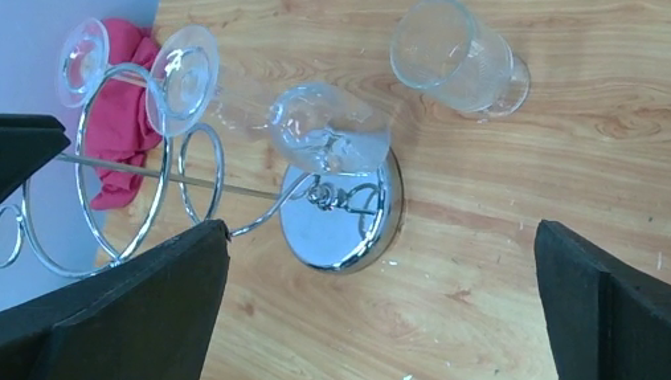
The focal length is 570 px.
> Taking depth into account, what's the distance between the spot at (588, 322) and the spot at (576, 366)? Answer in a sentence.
Going straight from the spot at (588, 322) to the spot at (576, 366) covers 1.4 cm.
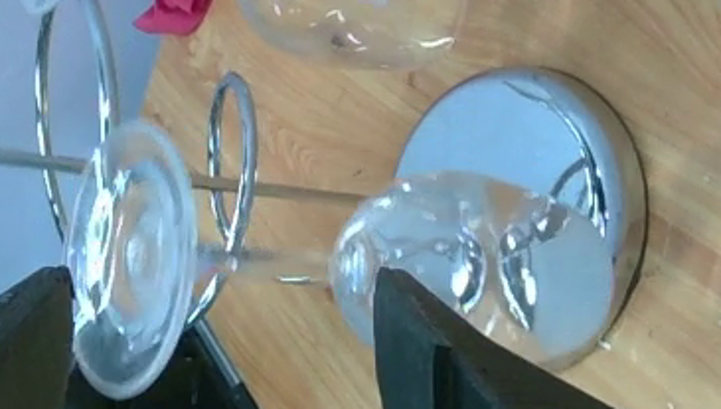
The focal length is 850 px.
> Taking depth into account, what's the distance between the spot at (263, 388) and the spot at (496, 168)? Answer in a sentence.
Going straight from the spot at (263, 388) to the spot at (496, 168) covers 26.6 cm.
